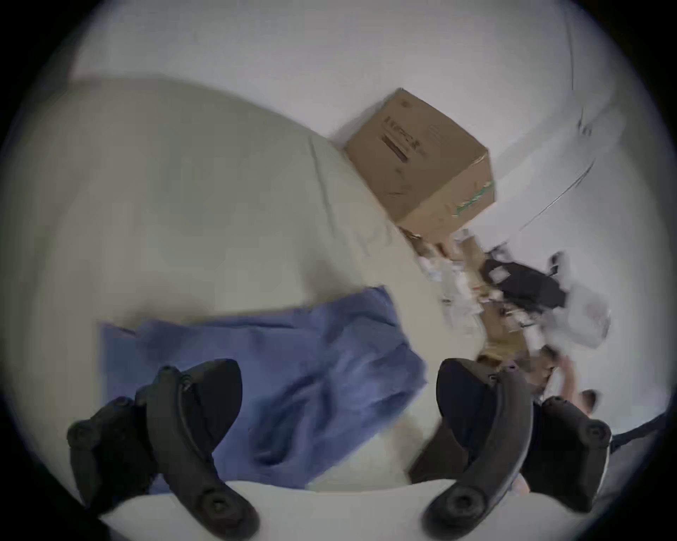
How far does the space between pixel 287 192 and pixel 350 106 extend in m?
0.790

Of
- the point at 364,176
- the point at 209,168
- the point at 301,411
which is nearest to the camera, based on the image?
the point at 301,411

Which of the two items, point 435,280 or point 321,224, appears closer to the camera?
point 321,224

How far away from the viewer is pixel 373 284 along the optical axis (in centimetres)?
41.9

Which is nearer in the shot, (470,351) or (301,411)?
(301,411)

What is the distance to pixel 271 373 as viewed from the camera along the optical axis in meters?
0.186

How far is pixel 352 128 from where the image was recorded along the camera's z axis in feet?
3.008

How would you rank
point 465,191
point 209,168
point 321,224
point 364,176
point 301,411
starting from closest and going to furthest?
point 301,411, point 209,168, point 321,224, point 465,191, point 364,176

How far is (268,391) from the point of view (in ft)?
0.568

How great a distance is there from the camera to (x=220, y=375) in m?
0.066

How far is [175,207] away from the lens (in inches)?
8.21

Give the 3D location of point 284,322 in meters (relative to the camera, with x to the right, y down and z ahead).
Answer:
(-0.067, 0.063, 0.235)

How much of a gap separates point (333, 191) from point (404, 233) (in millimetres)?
398

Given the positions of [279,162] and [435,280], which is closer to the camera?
[279,162]

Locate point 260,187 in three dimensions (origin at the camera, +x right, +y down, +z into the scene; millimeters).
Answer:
(-153, -164, 349)

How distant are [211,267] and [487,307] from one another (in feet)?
5.610

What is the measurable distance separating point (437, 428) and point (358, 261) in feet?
1.298

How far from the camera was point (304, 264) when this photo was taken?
320 mm

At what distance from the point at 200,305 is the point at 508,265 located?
1.226ft

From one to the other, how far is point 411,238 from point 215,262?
808mm

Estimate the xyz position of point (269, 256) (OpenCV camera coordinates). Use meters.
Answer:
(-0.101, -0.021, 0.281)

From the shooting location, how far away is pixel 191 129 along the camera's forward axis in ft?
0.976

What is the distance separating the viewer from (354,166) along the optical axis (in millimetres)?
955
